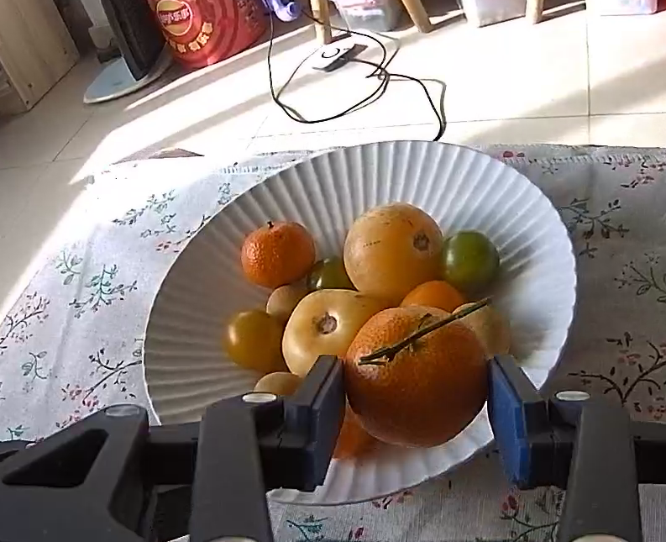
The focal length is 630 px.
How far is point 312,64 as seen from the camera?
1.20 metres

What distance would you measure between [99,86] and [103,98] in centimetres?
10.0

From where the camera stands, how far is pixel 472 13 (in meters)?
1.11

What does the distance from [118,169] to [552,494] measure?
0.41m

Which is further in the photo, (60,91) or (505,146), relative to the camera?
(60,91)

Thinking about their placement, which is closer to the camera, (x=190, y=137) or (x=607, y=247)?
(x=607, y=247)

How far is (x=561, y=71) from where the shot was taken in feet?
3.14

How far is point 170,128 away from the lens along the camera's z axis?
4.067ft

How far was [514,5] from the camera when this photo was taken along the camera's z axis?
108.4 cm

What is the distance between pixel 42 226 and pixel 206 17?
1.904 feet

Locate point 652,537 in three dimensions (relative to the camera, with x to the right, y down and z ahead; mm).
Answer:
(113, 101, 193)

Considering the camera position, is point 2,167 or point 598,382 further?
point 2,167

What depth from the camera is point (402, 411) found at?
128 millimetres

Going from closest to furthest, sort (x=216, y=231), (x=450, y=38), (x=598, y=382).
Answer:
(x=598, y=382) → (x=216, y=231) → (x=450, y=38)

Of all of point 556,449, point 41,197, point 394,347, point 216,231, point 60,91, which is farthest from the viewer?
point 60,91

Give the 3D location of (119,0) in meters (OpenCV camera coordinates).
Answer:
(-0.493, -0.588, 1.249)

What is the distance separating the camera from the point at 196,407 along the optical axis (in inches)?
10.79

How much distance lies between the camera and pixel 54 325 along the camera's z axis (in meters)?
0.39

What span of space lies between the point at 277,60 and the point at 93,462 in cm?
128.8

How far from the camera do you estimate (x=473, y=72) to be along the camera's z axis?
1030 mm

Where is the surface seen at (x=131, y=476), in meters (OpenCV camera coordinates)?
(-0.028, 0.028, 0.079)

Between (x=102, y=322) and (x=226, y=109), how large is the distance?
0.91m

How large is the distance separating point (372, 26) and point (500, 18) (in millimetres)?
264
